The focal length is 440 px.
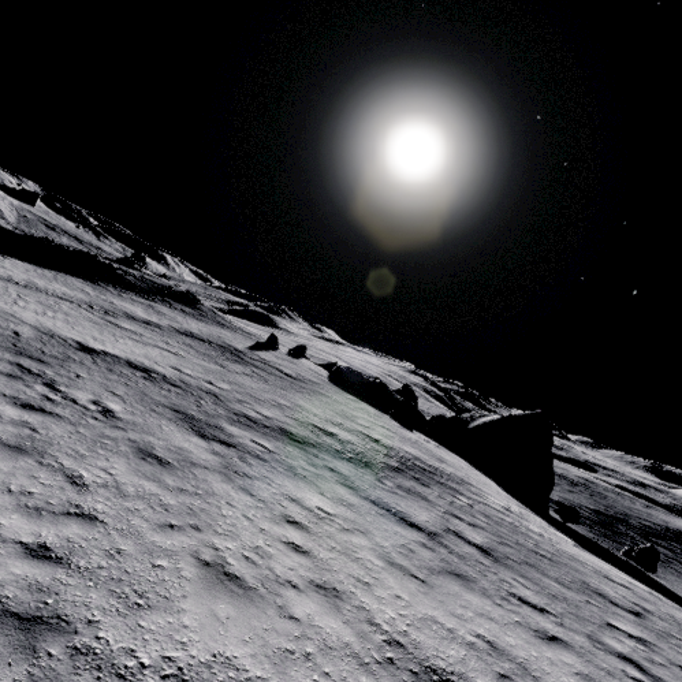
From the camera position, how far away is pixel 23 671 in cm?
437

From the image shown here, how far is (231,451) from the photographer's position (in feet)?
40.3

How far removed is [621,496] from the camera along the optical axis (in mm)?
71140

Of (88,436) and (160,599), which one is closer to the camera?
(160,599)

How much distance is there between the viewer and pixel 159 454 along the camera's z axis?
33.6 ft

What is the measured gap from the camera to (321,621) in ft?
22.0

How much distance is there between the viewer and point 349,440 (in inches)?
761

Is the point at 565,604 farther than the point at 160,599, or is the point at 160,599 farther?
the point at 565,604

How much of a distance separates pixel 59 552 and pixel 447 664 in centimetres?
573

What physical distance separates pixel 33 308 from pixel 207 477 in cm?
1514

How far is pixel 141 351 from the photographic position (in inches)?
797

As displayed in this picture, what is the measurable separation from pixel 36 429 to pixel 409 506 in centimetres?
987

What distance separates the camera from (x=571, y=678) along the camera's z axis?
25.5 feet

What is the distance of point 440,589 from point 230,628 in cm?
500

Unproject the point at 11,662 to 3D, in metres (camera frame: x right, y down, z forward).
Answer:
(-2.98, 2.93, 4.41)

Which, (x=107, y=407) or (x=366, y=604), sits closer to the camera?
(x=366, y=604)

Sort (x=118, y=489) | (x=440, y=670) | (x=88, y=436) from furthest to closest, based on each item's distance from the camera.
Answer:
(x=88, y=436)
(x=118, y=489)
(x=440, y=670)

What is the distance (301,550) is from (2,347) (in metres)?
10.6

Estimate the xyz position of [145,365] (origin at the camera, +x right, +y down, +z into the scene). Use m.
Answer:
(-7.66, 0.94, 18.04)

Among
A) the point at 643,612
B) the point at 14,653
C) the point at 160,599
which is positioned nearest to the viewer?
the point at 14,653

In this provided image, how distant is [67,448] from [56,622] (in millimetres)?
4475

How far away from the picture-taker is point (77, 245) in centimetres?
5805

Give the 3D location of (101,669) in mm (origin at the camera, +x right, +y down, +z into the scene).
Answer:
(-2328, 3221, 4683)
